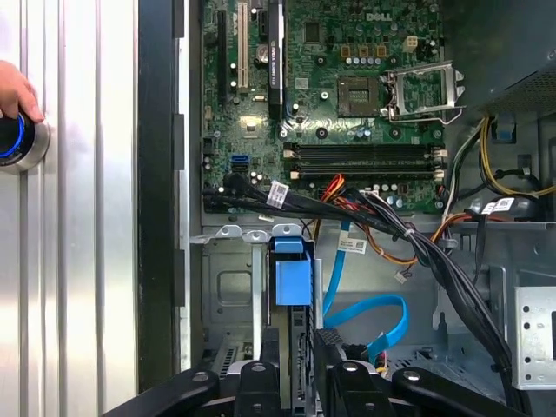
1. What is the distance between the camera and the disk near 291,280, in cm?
~20 centimetres
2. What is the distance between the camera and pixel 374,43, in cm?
~35 centimetres
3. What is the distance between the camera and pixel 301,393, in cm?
~21 centimetres
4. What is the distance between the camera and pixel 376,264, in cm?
~36 centimetres
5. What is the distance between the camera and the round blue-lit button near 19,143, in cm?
~34 centimetres
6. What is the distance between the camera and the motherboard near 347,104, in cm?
~35 centimetres
